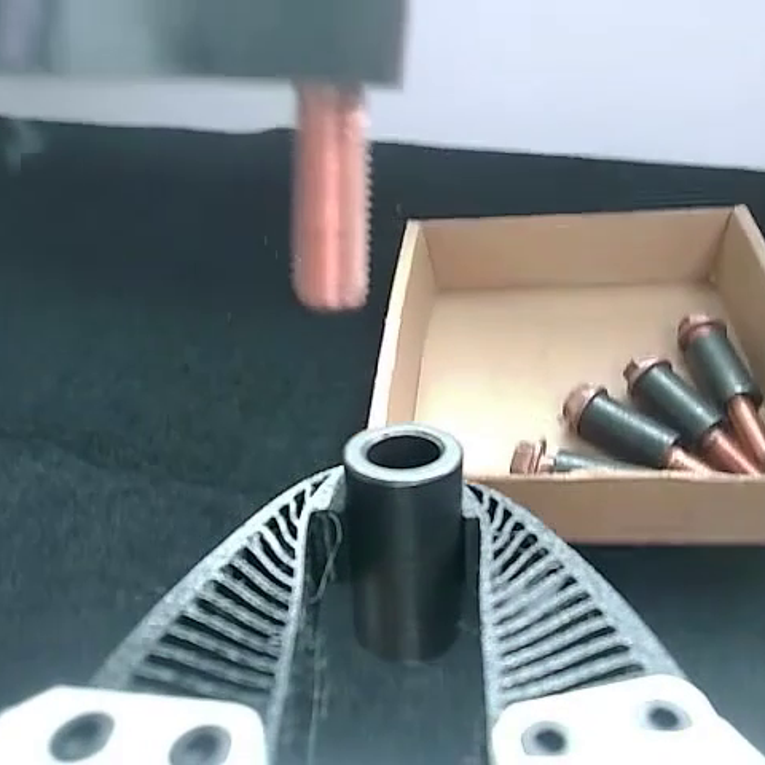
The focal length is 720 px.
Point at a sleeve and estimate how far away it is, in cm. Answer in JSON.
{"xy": [400, 558], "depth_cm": 11.5}
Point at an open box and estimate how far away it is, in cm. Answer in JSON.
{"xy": [620, 507], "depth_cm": 24.8}
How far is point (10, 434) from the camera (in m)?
0.33
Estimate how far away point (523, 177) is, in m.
0.46
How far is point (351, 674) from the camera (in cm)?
24.2
